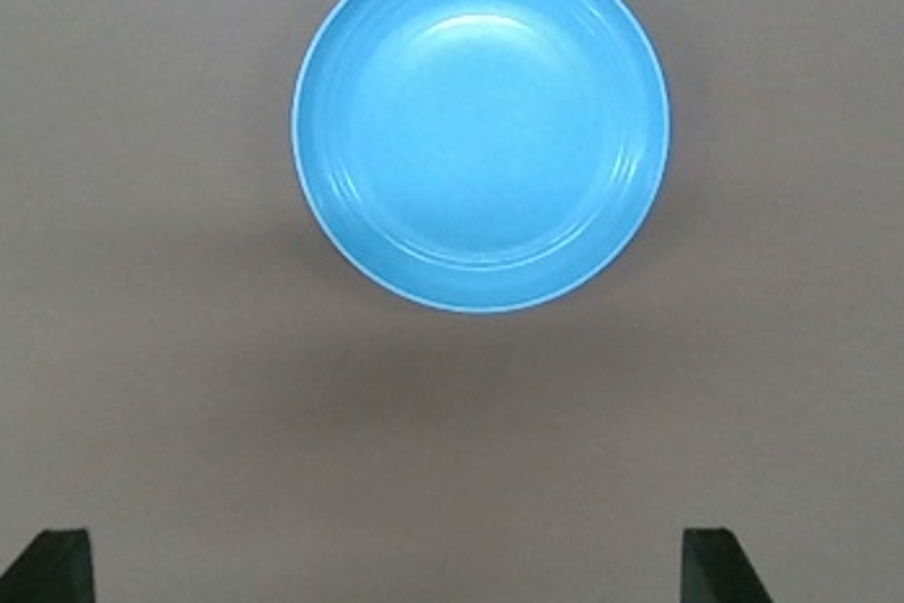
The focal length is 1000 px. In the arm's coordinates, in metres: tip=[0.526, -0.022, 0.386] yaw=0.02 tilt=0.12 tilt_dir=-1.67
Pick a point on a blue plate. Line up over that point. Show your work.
Blue plate: at (482, 127)
Spot straight below the gripper: (444, 141)
Offset right in the image ~ 0.020 m
Offset up in the image ~ 0.007 m
Image right, in the arm's axes = (cos(yaw), sin(yaw)) = (cos(0.02), sin(0.02)) = (1.000, 0.020)
Image up, in the arm's axes = (-sin(yaw), cos(yaw)) = (-0.020, 1.000)
Move = offset right * image right + offset up * image up = 0.020 * (1.000, 0.020) + 0.007 * (-0.020, 1.000) = (0.020, 0.007) m
Target = tip + move = (0.526, -0.022) + (0.020, 0.007) = (0.546, -0.015) m
Distance to move = sqrt(0.020**2 + 0.007**2) = 0.021 m
Lined up before moving (within 0.02 m)? 0.021 >= 0.02, so no
